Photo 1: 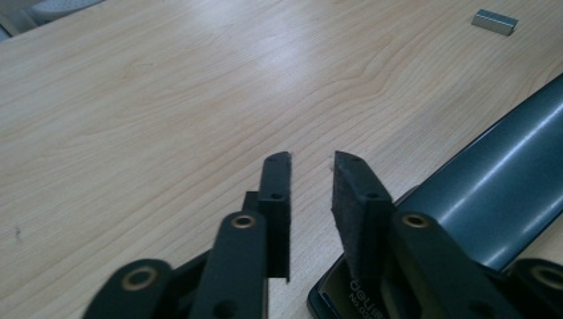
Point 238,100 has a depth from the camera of 255 mm.
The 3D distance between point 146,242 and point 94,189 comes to 68 mm.
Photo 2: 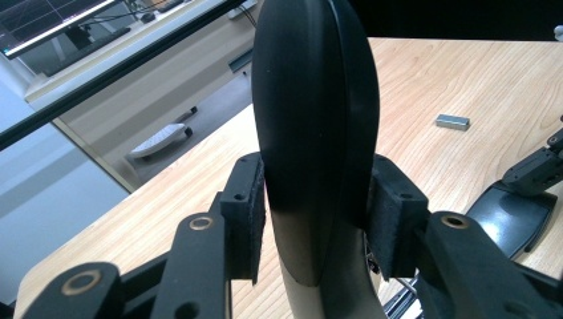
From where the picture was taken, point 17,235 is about 1199 mm away.
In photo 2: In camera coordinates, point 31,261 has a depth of 1261 mm.
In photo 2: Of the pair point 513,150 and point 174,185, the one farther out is point 174,185.
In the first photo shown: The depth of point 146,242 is 188 mm.
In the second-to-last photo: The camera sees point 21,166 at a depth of 237 mm.
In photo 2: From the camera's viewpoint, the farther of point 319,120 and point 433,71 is point 433,71.
